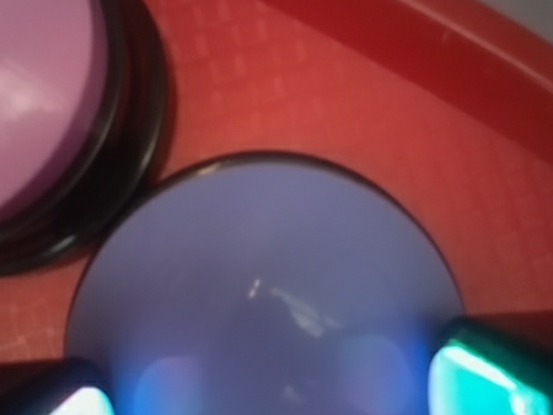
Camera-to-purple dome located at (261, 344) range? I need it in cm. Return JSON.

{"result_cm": 6.7}

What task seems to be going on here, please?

Reaching for a round object

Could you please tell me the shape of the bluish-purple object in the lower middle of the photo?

It looks round, with a smooth circular edge.

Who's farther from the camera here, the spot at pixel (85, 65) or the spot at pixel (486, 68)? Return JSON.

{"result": "spot at pixel (486, 68)"}

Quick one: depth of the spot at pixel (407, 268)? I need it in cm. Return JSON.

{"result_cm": 7.0}

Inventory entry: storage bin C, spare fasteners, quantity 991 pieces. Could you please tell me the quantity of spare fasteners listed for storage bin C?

The listed quantity is 991 pieces.

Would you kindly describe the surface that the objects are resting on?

They are resting on a red, textured surface with a raised edge, like a tray.

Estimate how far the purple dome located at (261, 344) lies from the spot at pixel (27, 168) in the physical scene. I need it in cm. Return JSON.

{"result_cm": 5.1}

